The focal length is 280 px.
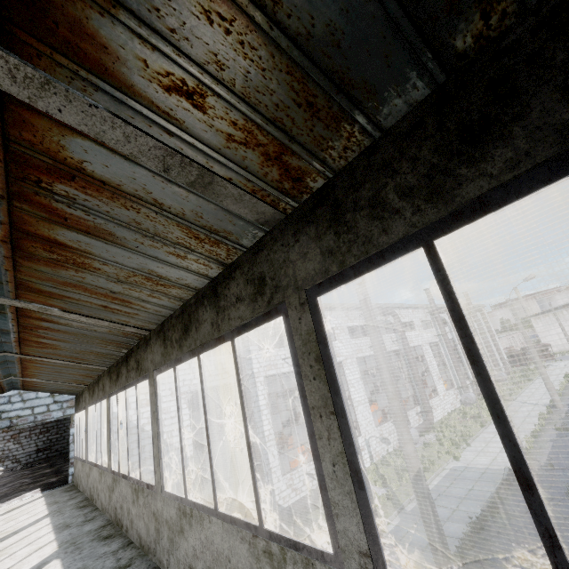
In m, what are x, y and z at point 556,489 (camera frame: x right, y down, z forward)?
(11.15, 8.41, 11.68)

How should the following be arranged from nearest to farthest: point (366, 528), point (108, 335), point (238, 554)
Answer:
point (366, 528) → point (238, 554) → point (108, 335)

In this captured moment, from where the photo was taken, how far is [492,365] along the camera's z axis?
41.1 metres

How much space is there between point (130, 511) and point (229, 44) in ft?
20.2

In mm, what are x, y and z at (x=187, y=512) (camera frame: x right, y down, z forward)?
(-1025, 2400, 2994)

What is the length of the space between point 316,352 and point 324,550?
112 centimetres

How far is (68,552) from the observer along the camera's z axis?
4.51 meters

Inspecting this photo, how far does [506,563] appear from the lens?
8555mm

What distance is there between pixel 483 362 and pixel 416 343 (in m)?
31.6

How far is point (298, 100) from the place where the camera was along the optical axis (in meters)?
1.36

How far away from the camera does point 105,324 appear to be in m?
4.02

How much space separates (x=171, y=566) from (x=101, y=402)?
4.84 metres

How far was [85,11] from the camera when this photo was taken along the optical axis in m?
1.10

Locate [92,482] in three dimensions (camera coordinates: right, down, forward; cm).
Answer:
(-491, 504, 725)

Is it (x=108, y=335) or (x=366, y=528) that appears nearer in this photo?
(x=366, y=528)

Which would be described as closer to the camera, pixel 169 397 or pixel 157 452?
pixel 157 452

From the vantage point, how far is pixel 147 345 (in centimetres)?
432

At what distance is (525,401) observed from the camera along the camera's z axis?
1031 inches

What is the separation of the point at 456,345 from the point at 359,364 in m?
18.9

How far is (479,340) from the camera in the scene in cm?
4191

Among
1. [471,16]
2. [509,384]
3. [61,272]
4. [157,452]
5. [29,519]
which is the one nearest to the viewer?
[471,16]

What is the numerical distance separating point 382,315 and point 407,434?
17483mm

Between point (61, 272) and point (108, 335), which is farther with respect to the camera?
point (108, 335)
